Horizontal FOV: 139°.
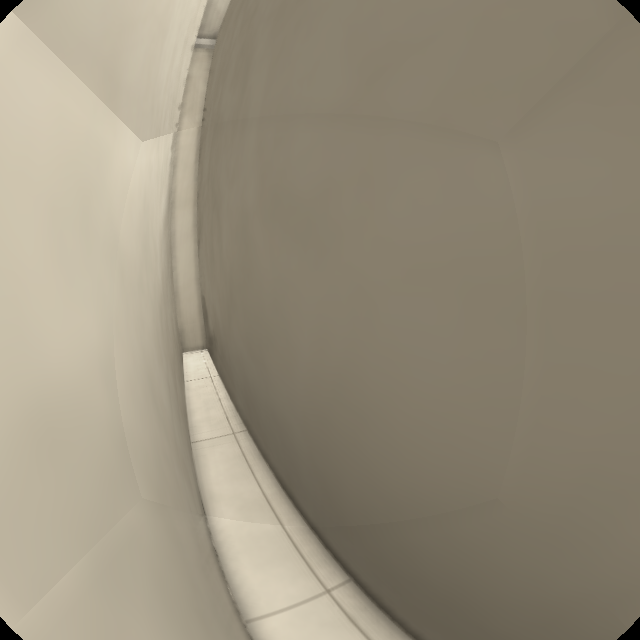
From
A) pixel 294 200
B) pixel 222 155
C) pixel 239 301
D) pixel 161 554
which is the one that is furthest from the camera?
pixel 222 155

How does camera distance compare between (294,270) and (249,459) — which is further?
(249,459)

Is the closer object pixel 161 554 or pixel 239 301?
pixel 161 554

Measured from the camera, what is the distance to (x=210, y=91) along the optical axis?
1.16m

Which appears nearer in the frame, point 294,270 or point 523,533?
point 523,533

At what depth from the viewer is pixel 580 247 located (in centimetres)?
6.8

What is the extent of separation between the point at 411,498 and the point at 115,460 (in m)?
0.22

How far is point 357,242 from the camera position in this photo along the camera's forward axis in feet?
0.66

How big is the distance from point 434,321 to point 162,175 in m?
0.96

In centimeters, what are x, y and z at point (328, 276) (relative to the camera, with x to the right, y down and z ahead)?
(0.8, -4.1, 24.6)

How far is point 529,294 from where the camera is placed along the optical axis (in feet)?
0.31

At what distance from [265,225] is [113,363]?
0.30m

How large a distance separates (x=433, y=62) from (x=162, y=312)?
0.78 metres

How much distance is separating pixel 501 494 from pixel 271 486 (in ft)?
1.90

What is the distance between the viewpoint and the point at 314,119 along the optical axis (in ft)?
0.73

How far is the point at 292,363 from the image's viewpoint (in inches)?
13.98

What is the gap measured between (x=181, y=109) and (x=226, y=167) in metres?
1.75

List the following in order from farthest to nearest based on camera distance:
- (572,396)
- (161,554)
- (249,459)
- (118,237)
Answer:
(249,459)
(118,237)
(161,554)
(572,396)

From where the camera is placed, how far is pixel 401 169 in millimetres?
148

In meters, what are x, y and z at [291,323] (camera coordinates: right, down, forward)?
(-0.037, 0.005, 0.339)

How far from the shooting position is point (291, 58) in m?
0.24

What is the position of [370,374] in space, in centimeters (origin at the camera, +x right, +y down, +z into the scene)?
(4.1, 4.5, 20.9)

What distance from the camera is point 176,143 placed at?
1508mm
